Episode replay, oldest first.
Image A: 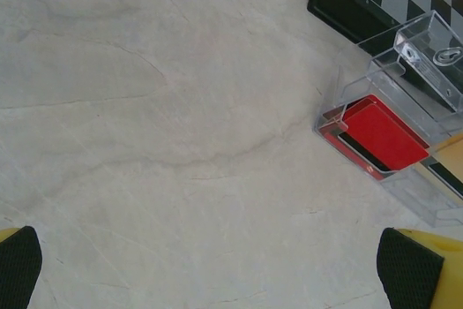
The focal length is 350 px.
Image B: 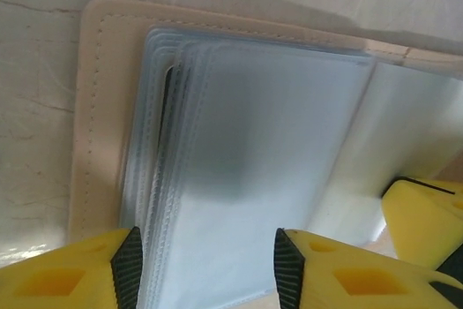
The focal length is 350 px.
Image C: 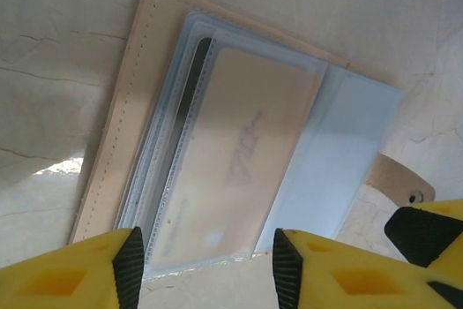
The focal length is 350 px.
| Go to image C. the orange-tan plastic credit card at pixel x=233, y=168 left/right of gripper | Right. |
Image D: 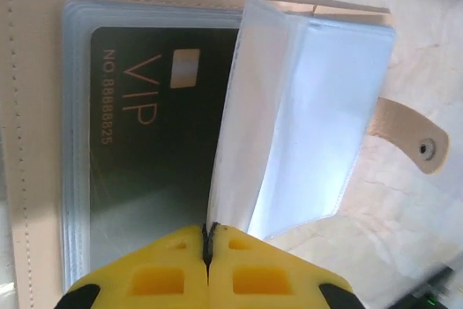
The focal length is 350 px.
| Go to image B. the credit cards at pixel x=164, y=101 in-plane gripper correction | 0.4 in to the left / 1.5 in up. |
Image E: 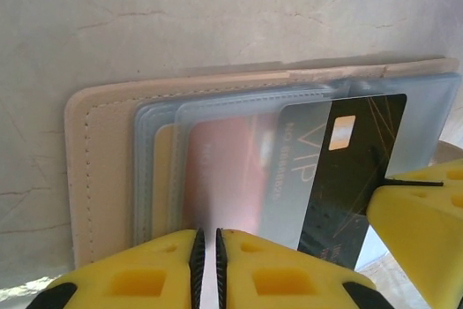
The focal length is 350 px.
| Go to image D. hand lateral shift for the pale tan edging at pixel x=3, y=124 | 2.0 in to the left. |
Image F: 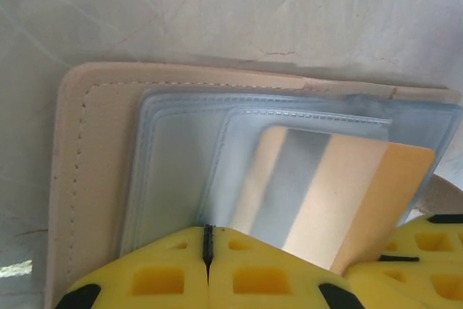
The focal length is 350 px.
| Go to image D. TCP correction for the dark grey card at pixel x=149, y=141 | 0.7 in to the left / 0.8 in up. |
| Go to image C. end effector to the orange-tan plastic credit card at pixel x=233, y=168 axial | 1.7 in. |
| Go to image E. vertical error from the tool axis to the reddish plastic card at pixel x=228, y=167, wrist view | 0.8 in up. |
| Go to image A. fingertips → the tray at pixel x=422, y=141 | 11.8 in. |
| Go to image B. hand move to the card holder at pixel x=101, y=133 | 1.1 in to the left / 1.2 in up / 0.4 in forward. |
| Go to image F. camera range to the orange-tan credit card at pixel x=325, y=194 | 4.0 in. |
